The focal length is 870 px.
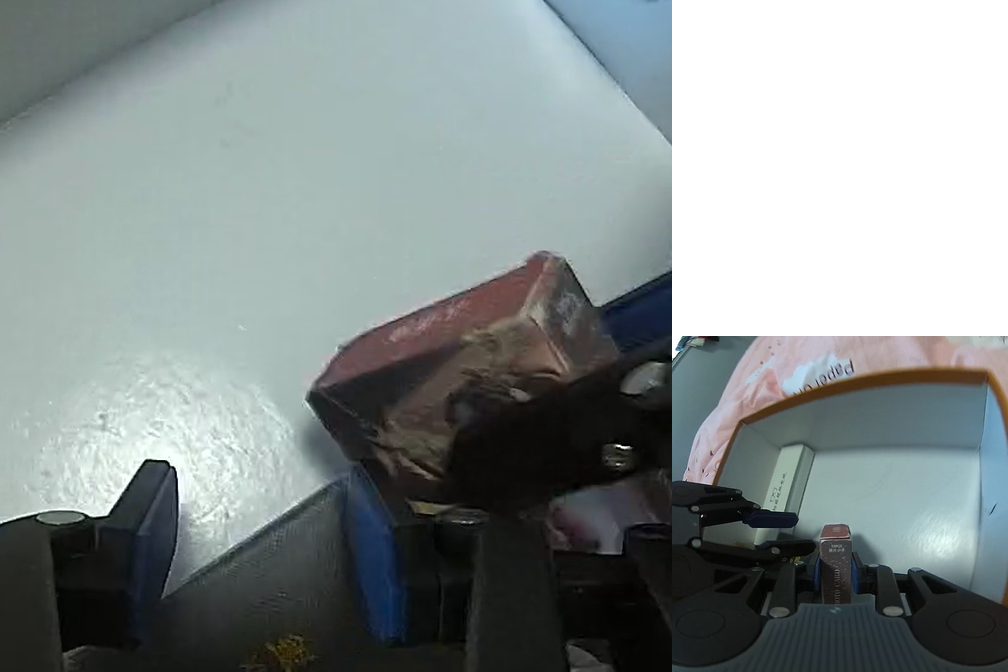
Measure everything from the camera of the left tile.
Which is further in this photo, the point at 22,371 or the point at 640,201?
the point at 640,201

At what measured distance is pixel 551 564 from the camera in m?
0.092

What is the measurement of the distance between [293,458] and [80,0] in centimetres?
12.2

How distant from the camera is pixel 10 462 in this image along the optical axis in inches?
7.61

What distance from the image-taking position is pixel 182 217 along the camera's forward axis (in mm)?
218

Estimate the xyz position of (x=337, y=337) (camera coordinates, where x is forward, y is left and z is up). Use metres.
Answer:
(0.218, 0.000, 0.000)

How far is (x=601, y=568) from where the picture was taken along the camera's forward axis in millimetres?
96

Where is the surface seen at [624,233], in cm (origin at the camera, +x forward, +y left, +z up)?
(24.0, -8.4, 2.9)

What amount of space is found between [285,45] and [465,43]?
5.4 centimetres

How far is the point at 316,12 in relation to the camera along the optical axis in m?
0.237

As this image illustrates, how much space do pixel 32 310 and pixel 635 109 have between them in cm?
18.6

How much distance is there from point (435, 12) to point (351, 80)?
0.037 metres

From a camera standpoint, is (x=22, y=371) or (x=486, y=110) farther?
(x=486, y=110)

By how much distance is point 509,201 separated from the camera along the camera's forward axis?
23.7cm

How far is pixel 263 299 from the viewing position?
0.217 m

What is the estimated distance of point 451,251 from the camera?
9.07 inches

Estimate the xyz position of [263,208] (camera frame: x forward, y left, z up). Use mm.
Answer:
(223, 19, 33)

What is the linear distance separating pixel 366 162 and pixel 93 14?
0.271ft

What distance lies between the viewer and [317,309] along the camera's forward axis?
0.720 ft

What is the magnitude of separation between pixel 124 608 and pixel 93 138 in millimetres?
151
